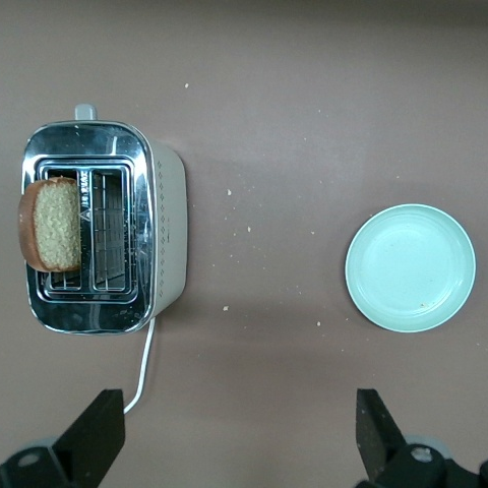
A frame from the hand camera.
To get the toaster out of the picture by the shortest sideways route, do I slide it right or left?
left
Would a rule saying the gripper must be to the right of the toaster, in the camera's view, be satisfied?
yes
